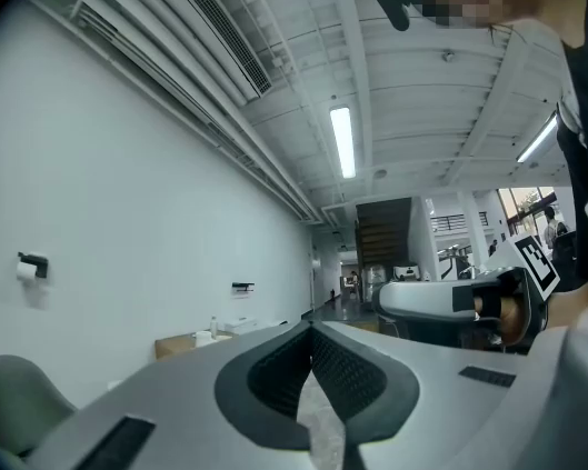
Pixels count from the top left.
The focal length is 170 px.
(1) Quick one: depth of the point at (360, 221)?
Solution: 377.6 centimetres.
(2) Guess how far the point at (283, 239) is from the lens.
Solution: 306.8 centimetres.
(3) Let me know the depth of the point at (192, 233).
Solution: 138.9 centimetres.
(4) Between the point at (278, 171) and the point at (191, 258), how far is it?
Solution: 162.4 centimetres.
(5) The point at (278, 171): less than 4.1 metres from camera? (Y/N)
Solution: Y.
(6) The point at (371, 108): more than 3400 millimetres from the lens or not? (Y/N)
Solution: N.
